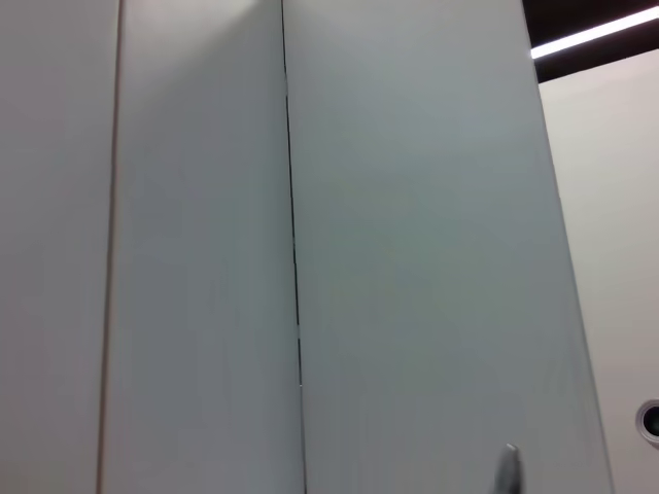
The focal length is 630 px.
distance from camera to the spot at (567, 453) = 75 centimetres
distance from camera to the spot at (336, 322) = 92 centimetres
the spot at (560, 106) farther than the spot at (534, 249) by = 178 centimetres
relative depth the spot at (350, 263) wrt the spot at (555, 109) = -168 centimetres
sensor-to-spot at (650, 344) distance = 235 centimetres
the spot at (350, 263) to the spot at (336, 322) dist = 9 centimetres
